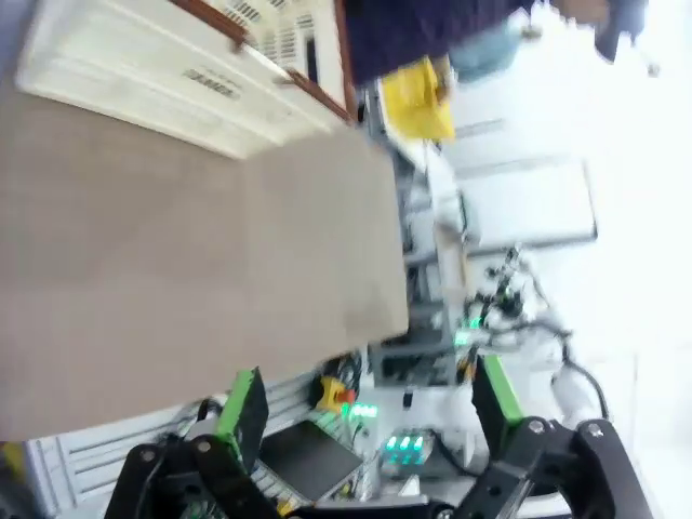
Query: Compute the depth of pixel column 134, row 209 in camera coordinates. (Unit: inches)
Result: 16.2 inches
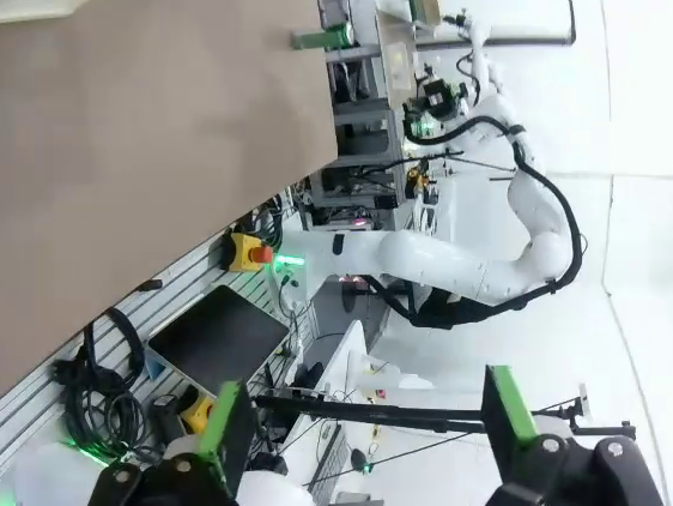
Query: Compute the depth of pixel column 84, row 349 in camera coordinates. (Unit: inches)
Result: 21.4 inches
